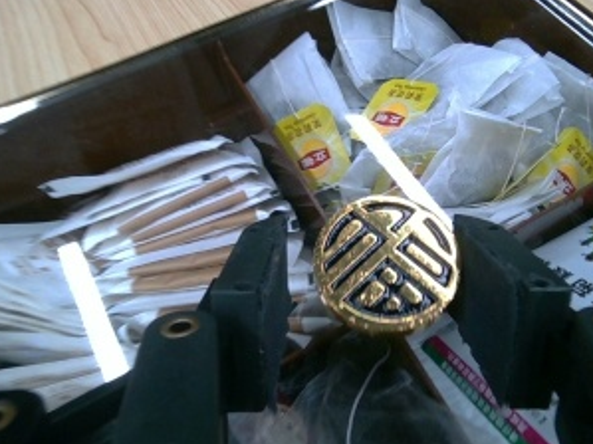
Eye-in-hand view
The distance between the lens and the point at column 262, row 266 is 8.0cm.
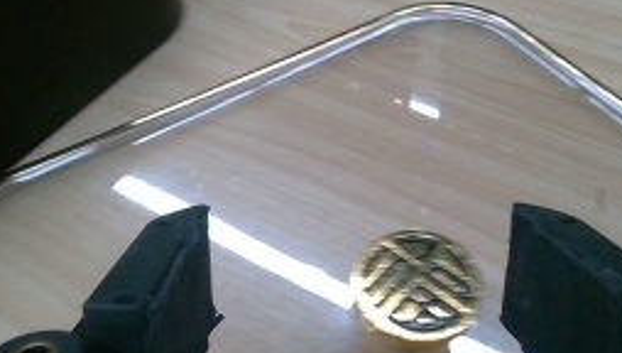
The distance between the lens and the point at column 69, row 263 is 17.9cm.
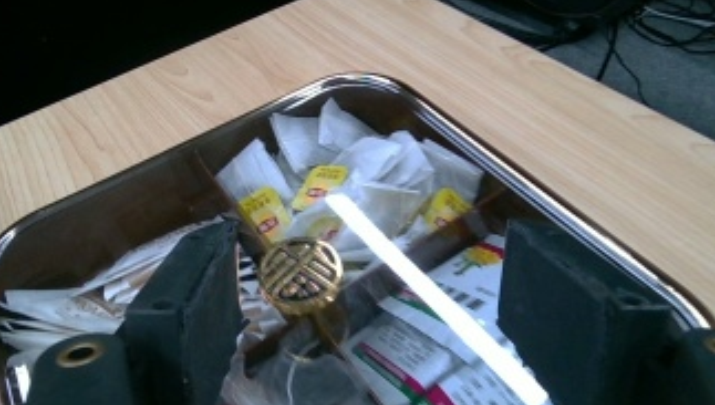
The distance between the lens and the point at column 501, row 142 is 35.4cm.
